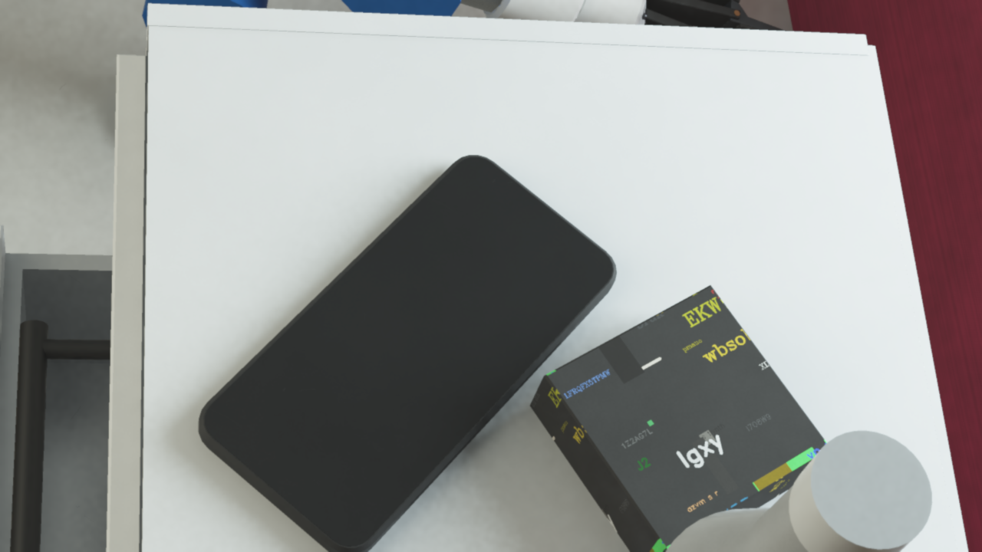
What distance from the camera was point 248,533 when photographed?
68.1 centimetres

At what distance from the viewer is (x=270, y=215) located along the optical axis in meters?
0.74

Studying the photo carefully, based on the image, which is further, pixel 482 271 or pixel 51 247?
pixel 51 247

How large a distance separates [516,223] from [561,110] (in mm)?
61

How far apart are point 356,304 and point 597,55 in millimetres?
156

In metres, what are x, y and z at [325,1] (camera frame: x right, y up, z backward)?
(-0.138, 0.228, -1.657)

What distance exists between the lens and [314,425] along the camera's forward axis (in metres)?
0.69

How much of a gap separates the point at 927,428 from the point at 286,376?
24.1 centimetres

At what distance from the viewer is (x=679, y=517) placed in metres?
0.68

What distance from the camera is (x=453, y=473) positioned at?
27.74 inches

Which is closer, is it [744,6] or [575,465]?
[575,465]

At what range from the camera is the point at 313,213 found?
743 millimetres

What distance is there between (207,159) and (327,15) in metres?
0.08

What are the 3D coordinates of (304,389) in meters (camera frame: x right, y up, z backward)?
(-0.066, -0.040, -0.700)

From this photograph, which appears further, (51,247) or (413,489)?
(51,247)

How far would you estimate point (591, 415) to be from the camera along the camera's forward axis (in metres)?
0.69

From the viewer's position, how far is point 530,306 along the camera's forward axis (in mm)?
731
